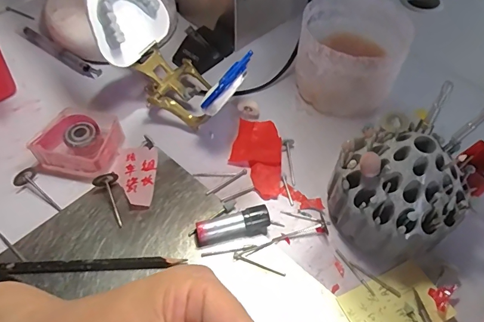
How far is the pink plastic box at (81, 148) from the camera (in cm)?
34.2
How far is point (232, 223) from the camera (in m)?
0.300
